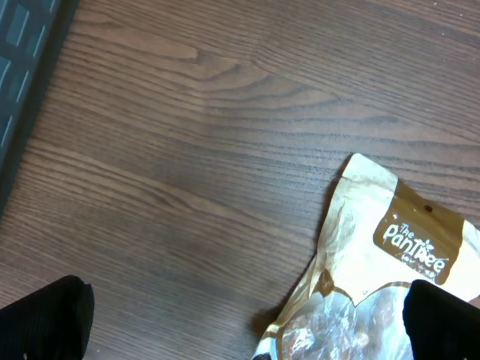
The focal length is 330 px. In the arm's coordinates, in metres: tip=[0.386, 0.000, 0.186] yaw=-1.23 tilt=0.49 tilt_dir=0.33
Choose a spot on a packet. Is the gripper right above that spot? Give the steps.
Packet: at (395, 240)
Going straight down, the gripper lands at: (240, 225)
Offset right in the image ≈ 0.124 m
Offset up in the image ≈ -0.008 m
Image right, in the arm's axes = (cos(yaw), sin(yaw)) = (cos(-1.23), sin(-1.23)) = (0.334, -0.942)
Image up, in the arm's axes = (-sin(yaw), cos(yaw)) = (0.942, 0.334)
Move = offset right × image right + offset up × image up = 0.124 × (0.334, -0.942) + (-0.008) × (0.942, 0.334) = (0.034, -0.119) m
New position = tip + move = (0.386, 0.000) + (0.034, -0.119) = (0.420, -0.119) m
Distance to move = √(0.034² + (-0.119)²) = 0.124 m
Lined up (within 0.02 m)? 0.124 ≥ 0.02, so no
